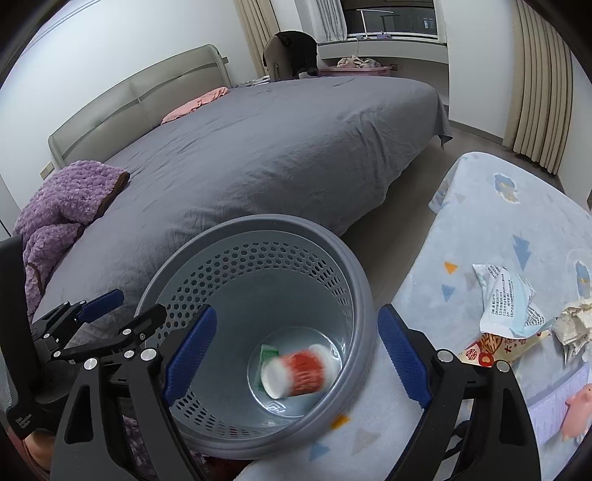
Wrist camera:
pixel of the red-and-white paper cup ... x=296, y=374
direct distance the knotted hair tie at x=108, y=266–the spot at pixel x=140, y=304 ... Not in frame.
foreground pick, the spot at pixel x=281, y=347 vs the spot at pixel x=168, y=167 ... The spot at pixel x=281, y=347.
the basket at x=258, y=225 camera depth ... 28.0 cm.
